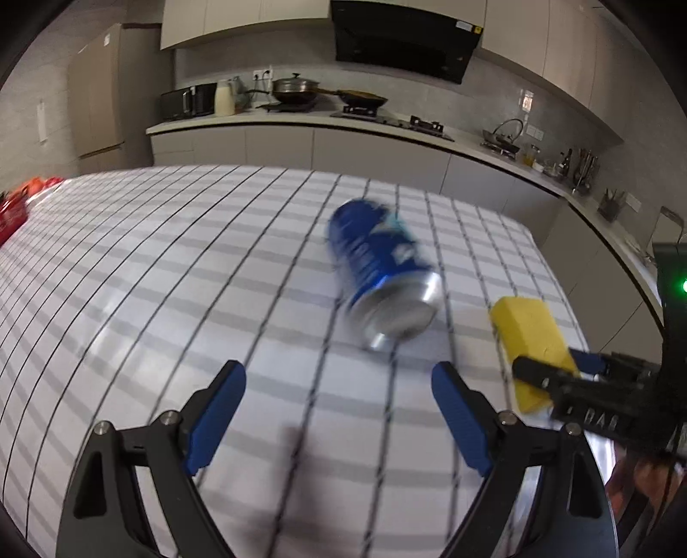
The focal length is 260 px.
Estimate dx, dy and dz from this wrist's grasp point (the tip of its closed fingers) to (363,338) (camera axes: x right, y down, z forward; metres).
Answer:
(0.019, -0.005, 0.038)

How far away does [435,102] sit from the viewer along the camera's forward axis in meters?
1.391

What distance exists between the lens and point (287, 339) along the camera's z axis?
0.571 ft

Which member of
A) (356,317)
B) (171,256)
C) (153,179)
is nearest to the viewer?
(356,317)

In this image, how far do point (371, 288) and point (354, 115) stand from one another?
5.192ft

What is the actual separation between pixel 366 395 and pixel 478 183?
5.114ft

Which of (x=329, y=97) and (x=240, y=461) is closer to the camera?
(x=240, y=461)

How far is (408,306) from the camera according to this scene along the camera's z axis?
0.153 metres

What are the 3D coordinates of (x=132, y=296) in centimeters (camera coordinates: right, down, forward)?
(-18.0, 0.3, 18.2)

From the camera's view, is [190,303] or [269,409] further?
[190,303]

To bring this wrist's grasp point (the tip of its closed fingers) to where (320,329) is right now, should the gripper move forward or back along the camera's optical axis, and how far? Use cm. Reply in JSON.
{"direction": "forward", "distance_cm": 5.2}

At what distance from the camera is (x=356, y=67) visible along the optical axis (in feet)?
4.327

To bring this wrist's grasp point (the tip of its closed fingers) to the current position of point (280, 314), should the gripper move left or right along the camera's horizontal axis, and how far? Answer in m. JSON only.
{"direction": "left", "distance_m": 0.040}

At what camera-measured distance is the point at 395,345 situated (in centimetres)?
17.5

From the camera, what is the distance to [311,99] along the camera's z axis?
1.384 meters

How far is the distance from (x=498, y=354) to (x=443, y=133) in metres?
1.661

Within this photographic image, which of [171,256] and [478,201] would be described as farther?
[478,201]

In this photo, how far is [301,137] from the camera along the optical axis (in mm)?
1300

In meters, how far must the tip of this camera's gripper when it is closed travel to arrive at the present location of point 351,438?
0.047

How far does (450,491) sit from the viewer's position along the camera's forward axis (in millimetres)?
107

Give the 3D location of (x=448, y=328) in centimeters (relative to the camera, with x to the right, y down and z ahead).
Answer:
(8.9, 2.8, 19.3)

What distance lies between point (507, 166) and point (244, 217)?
1558 millimetres

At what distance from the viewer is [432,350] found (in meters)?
0.178

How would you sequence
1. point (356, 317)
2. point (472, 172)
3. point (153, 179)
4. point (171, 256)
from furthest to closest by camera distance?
point (472, 172) > point (153, 179) > point (171, 256) > point (356, 317)

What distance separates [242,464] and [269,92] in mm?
1994

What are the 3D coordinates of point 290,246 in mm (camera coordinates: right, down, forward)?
(-44, -45, 248)

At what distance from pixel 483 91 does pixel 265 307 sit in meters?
2.085
